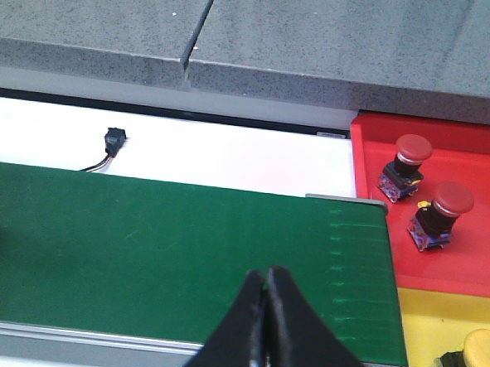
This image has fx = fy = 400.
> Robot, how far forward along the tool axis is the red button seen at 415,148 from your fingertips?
31.9cm
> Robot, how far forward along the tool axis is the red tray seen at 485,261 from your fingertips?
27.4cm
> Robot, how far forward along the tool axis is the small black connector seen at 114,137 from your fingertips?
40.4cm
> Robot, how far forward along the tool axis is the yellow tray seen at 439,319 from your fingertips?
21.7cm
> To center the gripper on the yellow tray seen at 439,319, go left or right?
Right
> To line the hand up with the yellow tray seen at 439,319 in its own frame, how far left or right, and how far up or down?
Right: 16.4cm, down: 17.8cm
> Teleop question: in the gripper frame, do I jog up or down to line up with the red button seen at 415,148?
Down
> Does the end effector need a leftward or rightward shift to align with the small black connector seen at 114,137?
Left
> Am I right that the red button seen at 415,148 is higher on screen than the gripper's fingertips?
Yes
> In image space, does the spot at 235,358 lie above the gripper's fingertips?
No
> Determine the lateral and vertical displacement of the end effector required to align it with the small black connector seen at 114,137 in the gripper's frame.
Left: 18.6cm, down: 4.6cm
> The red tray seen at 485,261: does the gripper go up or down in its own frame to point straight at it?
Down
